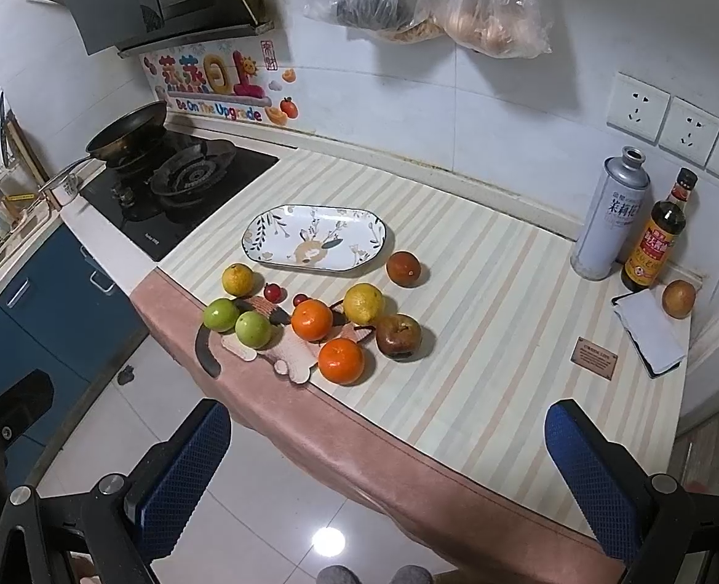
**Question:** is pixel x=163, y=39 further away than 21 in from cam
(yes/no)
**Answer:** yes

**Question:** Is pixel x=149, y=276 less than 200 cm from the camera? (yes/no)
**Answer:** yes

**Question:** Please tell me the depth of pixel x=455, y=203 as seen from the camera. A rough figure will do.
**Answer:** 74 cm

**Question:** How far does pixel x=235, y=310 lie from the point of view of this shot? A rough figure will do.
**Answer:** 61 cm

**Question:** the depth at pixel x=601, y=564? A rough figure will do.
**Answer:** 32 cm

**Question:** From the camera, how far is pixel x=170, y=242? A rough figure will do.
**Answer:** 79 cm

